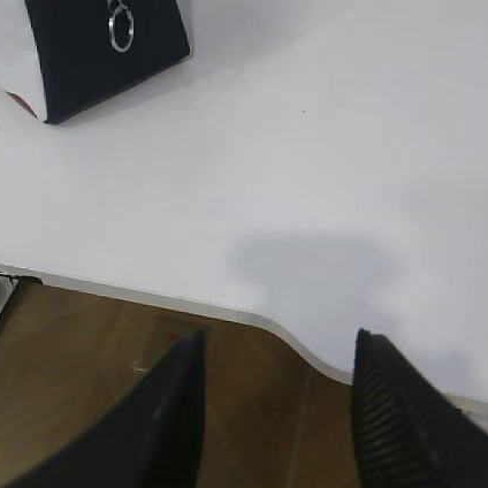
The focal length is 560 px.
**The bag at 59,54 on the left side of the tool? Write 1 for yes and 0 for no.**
1

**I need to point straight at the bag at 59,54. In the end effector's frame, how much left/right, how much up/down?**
left: 140mm; up: 38mm

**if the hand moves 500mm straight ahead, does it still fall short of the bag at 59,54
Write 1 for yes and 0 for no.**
0

